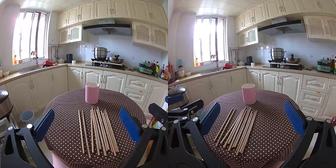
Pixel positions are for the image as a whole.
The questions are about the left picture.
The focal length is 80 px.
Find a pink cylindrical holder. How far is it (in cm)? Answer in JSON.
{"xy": [92, 93], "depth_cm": 44.8}
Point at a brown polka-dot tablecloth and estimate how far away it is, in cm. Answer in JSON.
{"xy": [66, 103], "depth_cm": 47.0}
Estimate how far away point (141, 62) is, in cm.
111.1
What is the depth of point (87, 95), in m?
0.467
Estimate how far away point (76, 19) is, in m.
1.332
